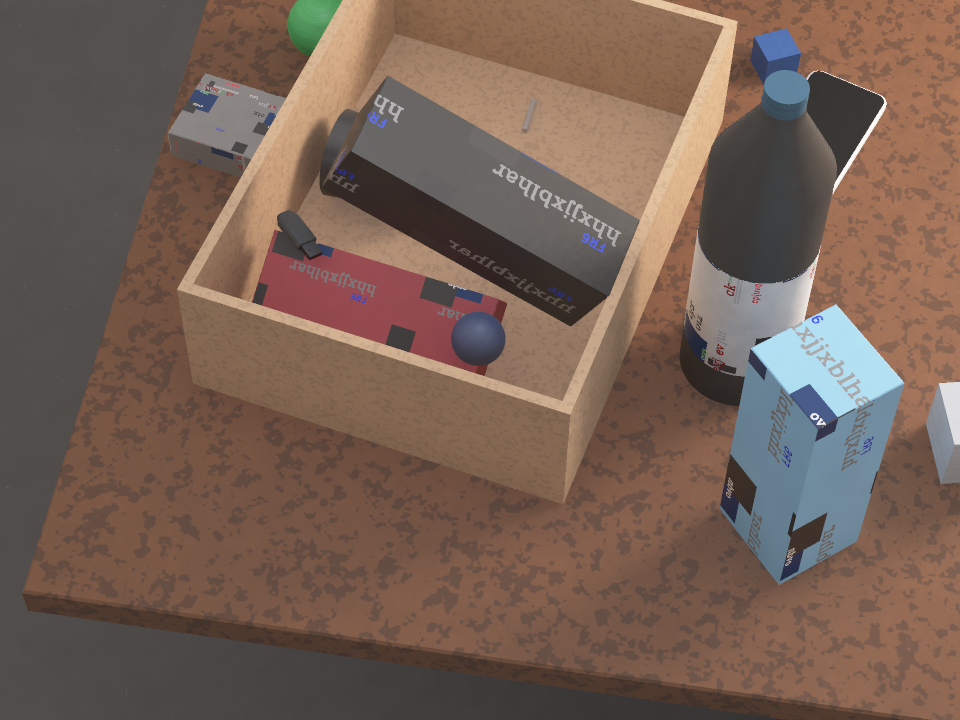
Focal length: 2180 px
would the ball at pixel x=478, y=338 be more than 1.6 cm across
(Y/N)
Y.
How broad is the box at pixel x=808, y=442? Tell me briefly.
Around 10 cm across.
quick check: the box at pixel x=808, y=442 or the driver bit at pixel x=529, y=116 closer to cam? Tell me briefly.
That would be the box.
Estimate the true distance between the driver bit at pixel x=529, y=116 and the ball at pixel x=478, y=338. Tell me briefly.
Just about 31 cm.
